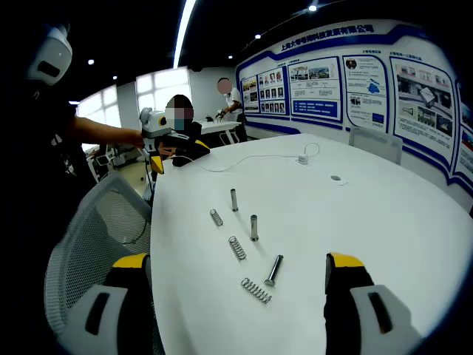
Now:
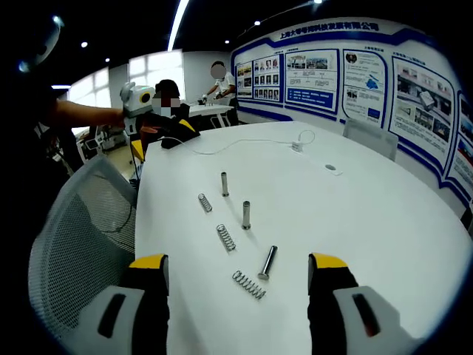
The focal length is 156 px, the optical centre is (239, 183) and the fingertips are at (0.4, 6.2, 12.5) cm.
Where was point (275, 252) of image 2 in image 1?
[281, 261]
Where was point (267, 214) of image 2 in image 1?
[274, 226]
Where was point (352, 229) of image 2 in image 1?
[358, 235]
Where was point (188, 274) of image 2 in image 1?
[200, 282]
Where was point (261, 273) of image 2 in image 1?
[267, 279]
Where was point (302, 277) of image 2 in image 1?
[308, 282]
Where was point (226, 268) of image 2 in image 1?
[236, 276]
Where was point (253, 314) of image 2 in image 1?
[260, 318]
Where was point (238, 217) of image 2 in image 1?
[247, 229]
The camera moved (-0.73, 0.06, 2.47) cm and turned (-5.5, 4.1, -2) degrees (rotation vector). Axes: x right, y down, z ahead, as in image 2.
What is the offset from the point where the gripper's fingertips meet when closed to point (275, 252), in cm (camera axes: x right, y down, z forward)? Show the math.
In image 1: (281, 261)
Lens distortion: too large to triangulate
Estimated depth ~ 22.6 cm
Right of the camera ~ 5.8 cm
Down from the camera ~ 11.0 cm
Offset = (right, down, depth) - fingertips = (5.8, 11.0, 22.6) - (0.4, 6.2, 12.5) = (5.4, 4.8, 10.1) cm
Between the fingers? no
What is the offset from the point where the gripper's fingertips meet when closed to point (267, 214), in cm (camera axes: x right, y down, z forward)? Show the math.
In image 1: (274, 226)
Lens distortion: small
Without the rotation = (274, 226) rotated by (5.5, -4.1, 2) degrees = (261, 211)
Disparity in x = 261 - 267 = -6 px, too small to triangulate
Estimated depth ~ 30.8 cm
Right of the camera ~ 5.8 cm
Down from the camera ~ 6.3 cm
Offset = (right, down, depth) - fingertips = (5.8, 6.3, 30.8) - (0.4, 6.2, 12.5) = (5.4, 0.1, 18.3) cm
Between the fingers? no
